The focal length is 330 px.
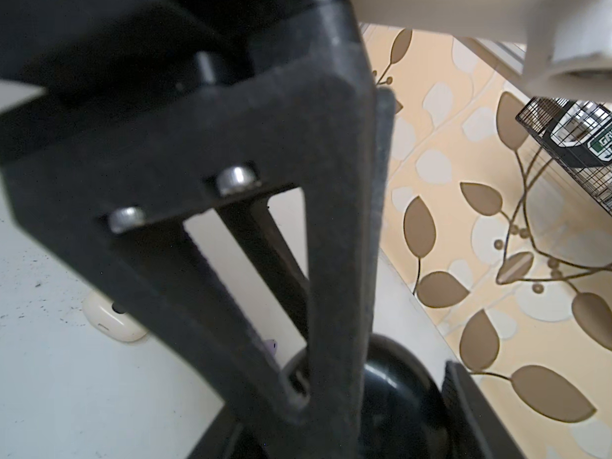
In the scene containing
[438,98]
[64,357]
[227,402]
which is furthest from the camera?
[438,98]

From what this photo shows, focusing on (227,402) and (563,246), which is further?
(563,246)

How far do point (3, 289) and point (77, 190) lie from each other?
296 millimetres

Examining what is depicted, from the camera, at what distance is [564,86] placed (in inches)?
2.76

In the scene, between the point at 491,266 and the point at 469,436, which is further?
the point at 491,266

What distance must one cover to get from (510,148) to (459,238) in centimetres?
17.9

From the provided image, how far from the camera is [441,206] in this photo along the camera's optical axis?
2.068 feet

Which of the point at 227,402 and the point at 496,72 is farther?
the point at 496,72

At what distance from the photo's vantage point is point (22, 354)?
0.270 metres

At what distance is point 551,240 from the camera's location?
0.502 m

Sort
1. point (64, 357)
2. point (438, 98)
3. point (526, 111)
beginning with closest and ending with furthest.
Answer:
point (64, 357) → point (526, 111) → point (438, 98)

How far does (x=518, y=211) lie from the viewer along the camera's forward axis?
53.4 centimetres

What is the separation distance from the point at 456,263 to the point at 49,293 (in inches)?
22.80

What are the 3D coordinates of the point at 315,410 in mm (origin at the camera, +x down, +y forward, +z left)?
(36, 75, -3)

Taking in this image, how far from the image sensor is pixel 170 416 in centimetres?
29.2

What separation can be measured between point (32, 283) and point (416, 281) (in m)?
0.575

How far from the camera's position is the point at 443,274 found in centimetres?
62.9

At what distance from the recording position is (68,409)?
26.4cm

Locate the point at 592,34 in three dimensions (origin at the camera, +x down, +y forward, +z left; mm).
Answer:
(-35, 53, -54)

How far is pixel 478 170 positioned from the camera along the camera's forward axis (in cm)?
57.8

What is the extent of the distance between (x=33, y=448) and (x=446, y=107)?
0.682m

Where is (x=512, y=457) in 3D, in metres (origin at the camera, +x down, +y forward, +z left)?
(0.040, 0.062, -0.039)
